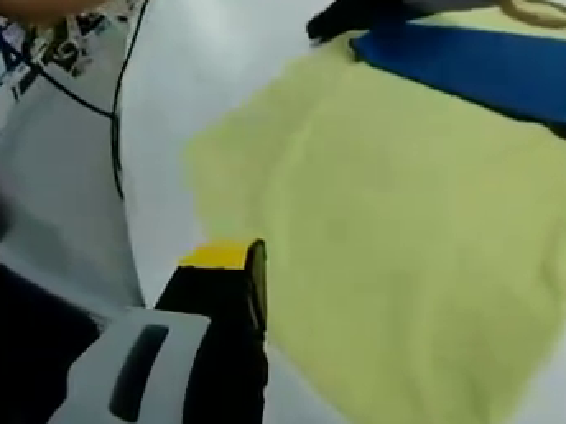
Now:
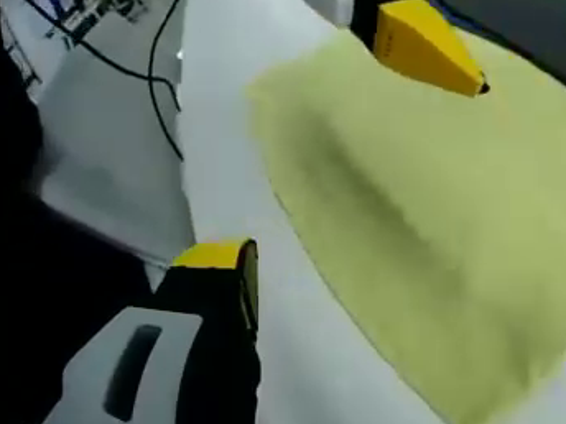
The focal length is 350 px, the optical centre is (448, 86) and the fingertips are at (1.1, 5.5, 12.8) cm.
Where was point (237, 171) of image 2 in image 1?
[181, 227]
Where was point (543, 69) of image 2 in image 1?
[475, 103]
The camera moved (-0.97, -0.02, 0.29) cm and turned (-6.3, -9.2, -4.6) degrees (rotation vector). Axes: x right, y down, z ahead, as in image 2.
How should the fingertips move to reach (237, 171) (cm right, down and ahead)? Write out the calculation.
Same point in image 1: (181, 227)
Lens distortion: too large to triangulate
Depth by eye ≈ 25.5 cm
Right of the camera ≈ -18.1 cm
Down from the camera ≈ 7.3 cm
From the fingertips = (right, down, depth) - fingertips = (-18.1, 7.3, 25.5) - (1.1, 5.5, 12.8) = (-19.2, 1.8, 12.7) cm
Between the fingers? no
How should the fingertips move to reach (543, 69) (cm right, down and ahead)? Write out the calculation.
Same point in image 1: (475, 103)
Lens distortion: too large to triangulate
Depth by eye ≈ 28.6 cm
Right of the camera ≈ 8.0 cm
Down from the camera ≈ -1.4 cm
From the fingertips = (right, down, depth) - fingertips = (8.0, -1.4, 28.6) - (1.1, 5.5, 12.8) = (6.9, -6.9, 15.8) cm
Between the fingers? no
